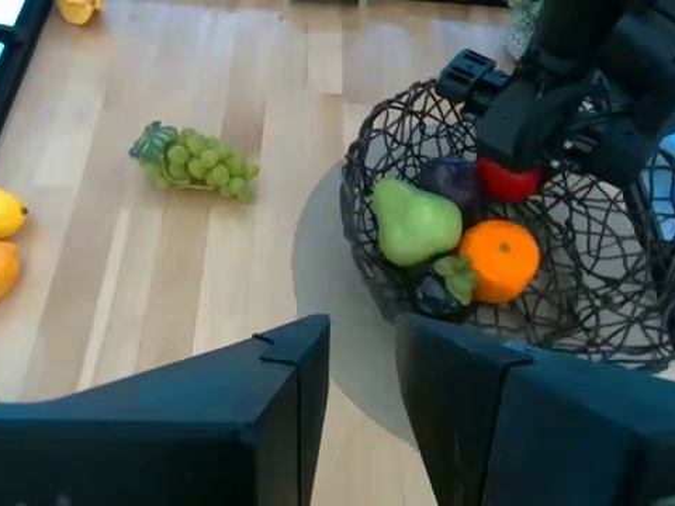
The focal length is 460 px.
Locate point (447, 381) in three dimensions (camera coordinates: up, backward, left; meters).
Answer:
(-0.022, -0.078, -0.019)

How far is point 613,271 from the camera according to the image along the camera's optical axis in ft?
1.59

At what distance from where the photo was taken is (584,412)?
0.151 ft

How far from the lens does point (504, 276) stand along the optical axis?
0.40 metres

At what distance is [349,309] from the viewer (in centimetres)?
44.3

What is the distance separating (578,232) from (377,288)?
9.46 inches

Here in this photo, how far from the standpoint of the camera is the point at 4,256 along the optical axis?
0.40 m

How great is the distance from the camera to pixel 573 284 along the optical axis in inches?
18.62

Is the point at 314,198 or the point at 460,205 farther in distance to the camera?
the point at 314,198

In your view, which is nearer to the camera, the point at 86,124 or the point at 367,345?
the point at 367,345

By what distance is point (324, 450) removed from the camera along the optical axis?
1.256 feet

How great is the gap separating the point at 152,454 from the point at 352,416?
0.39 m

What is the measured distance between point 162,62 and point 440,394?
60.4 cm

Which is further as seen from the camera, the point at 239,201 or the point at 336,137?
the point at 336,137

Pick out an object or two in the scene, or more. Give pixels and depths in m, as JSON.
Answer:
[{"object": "green pear", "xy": [411, 224], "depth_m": 0.406}]

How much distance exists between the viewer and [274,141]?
1.735 ft

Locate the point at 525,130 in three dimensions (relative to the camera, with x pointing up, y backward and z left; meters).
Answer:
(0.090, -0.338, -0.138)

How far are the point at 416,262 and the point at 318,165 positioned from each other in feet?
0.58
